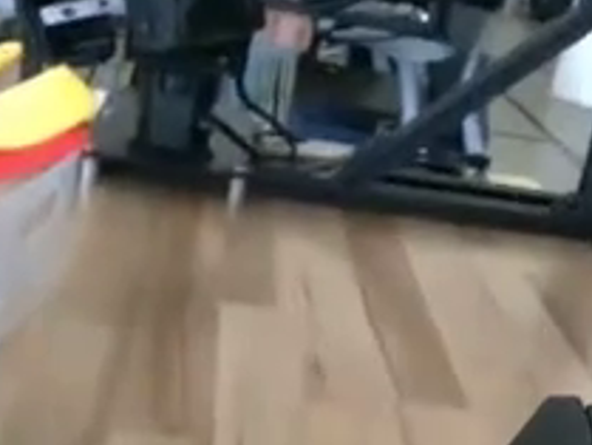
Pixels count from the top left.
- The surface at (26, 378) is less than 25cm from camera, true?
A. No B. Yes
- A
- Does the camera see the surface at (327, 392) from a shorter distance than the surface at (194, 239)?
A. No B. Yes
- B
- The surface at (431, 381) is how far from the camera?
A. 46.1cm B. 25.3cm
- A
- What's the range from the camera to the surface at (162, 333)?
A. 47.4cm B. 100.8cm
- A
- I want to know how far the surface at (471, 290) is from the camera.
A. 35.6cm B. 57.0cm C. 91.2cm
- B
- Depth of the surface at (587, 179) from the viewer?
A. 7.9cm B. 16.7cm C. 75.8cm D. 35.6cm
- C
